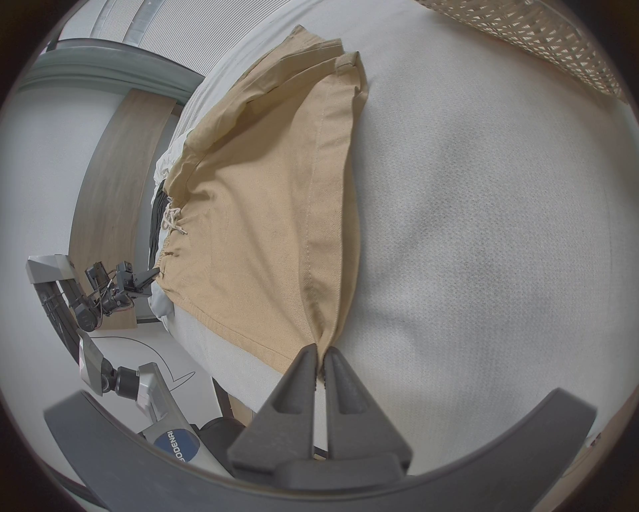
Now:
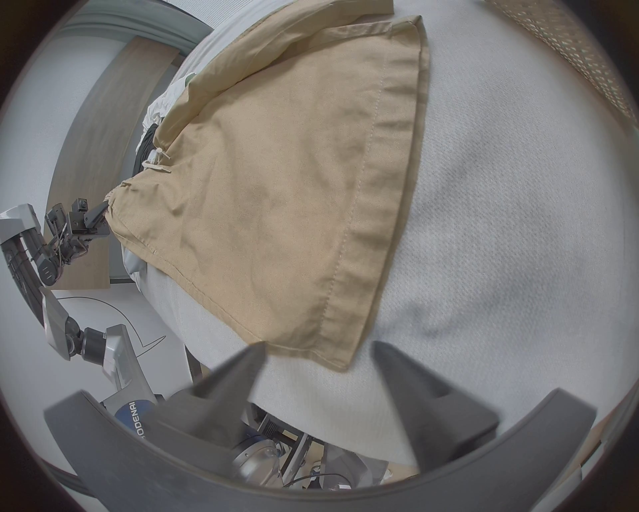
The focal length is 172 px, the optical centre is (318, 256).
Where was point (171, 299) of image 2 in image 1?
[200, 337]
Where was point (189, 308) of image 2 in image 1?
[217, 345]
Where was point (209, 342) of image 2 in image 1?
[236, 374]
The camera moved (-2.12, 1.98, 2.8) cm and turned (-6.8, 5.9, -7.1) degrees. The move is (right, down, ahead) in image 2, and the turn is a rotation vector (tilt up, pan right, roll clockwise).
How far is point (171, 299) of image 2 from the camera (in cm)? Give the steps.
Same point in image 1: (200, 337)
Lens distortion: too large to triangulate
Estimated depth ≈ 21.5 cm
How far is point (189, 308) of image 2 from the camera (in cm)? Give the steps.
Same point in image 1: (217, 345)
Lens distortion: too large to triangulate
Estimated depth ≈ 17.8 cm
